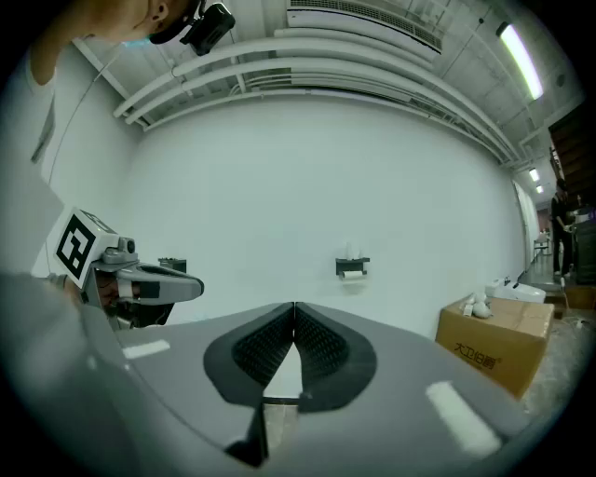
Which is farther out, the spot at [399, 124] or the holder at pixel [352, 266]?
spot at [399, 124]
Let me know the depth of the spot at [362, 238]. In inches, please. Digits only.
30.7
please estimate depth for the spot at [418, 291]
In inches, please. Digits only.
28.4
